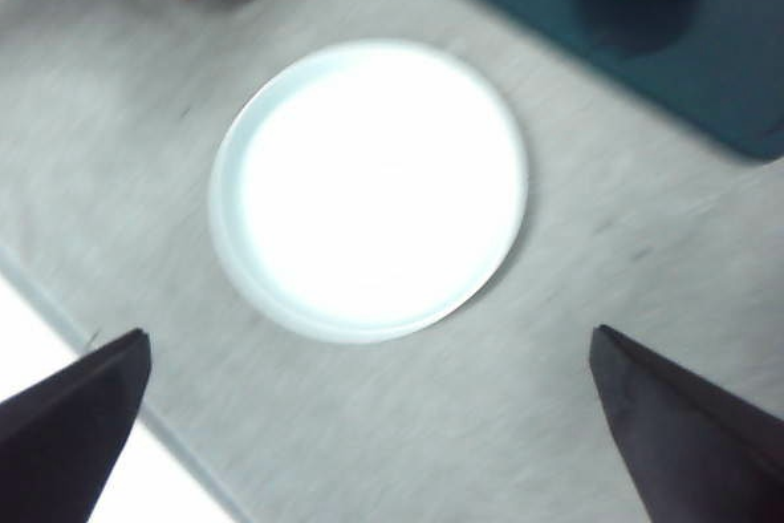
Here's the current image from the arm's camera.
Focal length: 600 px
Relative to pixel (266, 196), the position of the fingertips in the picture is lower.
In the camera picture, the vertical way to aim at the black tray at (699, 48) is up.
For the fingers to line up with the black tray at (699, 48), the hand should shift 195 millimeters right.
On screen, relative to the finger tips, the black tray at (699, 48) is higher.
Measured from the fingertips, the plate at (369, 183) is 249 millimeters away.
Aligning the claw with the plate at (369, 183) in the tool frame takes 1 millimeter left and 50 millimeters down.
